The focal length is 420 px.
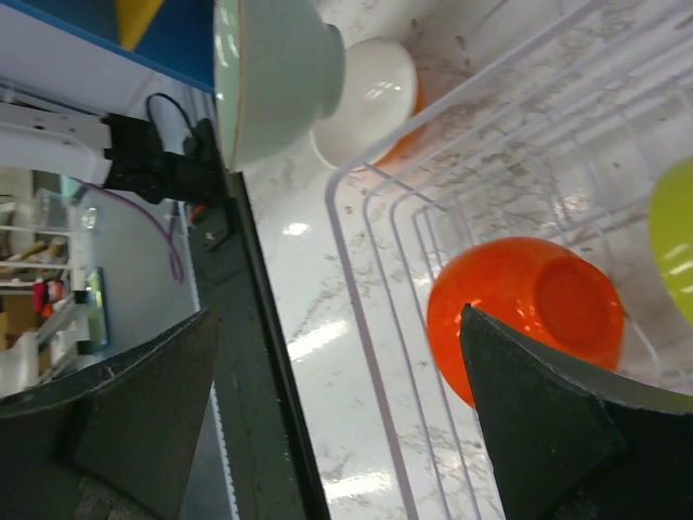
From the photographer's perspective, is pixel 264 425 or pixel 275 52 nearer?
pixel 275 52

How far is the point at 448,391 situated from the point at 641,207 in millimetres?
195

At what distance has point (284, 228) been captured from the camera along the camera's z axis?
1.643 ft

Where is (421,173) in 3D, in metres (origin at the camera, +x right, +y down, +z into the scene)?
(0.070, -0.079, 0.386)

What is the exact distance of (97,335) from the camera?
2.616ft

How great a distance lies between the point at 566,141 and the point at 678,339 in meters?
0.15

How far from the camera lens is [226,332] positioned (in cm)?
54.9

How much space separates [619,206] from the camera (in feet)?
0.93

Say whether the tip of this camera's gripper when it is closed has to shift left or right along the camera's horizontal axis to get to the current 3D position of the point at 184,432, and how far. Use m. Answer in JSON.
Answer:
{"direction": "left", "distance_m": 0.042}

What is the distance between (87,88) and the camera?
0.77m

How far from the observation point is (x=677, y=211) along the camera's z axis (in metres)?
0.18

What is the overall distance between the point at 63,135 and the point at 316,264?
301 millimetres

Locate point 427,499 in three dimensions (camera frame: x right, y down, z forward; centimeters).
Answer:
(6.9, 20.1, 35.4)

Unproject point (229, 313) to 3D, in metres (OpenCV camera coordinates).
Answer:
(-0.151, 0.069, 0.552)

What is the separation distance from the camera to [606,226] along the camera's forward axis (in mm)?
287

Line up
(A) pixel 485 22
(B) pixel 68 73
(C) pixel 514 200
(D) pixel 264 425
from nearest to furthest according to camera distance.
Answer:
(C) pixel 514 200 < (A) pixel 485 22 < (D) pixel 264 425 < (B) pixel 68 73

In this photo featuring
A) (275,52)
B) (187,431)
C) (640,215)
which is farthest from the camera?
(640,215)

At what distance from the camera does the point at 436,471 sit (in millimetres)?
341

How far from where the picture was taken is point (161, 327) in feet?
2.17

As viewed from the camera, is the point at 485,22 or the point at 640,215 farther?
the point at 485,22

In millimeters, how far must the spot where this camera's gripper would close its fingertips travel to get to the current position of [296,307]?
333

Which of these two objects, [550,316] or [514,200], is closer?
[550,316]

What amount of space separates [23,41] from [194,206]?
0.40 metres

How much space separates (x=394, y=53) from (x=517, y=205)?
0.16m

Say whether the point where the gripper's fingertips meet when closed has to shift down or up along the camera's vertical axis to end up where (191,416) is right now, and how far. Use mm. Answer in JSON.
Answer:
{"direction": "down", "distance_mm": 24}

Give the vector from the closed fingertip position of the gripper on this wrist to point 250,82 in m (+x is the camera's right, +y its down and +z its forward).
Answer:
(-0.042, -0.103, 0.046)

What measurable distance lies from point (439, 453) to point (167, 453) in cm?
29.7
